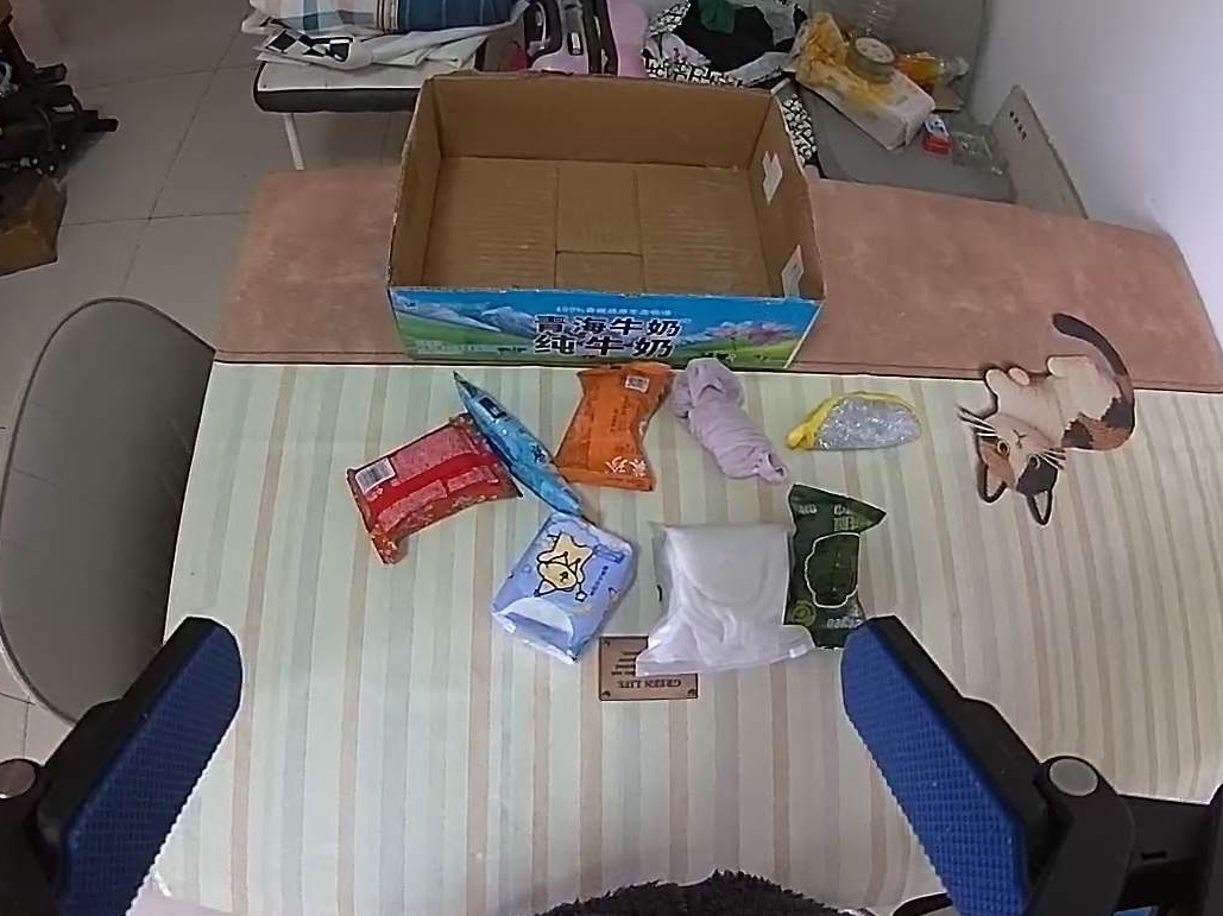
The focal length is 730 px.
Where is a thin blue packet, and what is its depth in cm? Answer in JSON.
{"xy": [512, 444], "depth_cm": 57.1}
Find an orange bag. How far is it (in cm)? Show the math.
Pixel: (613, 427)
Opposite edges: (601, 487), (623, 363)
Apparent size = sqrt((623 - 601)**2 + (487 - 363)**2) = 126 px
Physical size ~ 10.2 cm
Depth = focal length * physical size / apparent size = 730 * 10.2 / 126 = 59.1 cm
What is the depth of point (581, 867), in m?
0.448
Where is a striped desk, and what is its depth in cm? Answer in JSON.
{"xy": [417, 789], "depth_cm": 47.3}
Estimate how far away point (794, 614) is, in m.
0.506
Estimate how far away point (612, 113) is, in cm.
66.7
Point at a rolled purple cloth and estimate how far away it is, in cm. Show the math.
Pixel: (726, 421)
Opposite edges: (688, 363), (753, 479)
Apparent size = sqrt((753 - 688)**2 + (479 - 363)**2) = 133 px
Physical size ~ 10.7 cm
Depth = focal length * physical size / apparent size = 730 * 10.7 / 133 = 58.7 cm
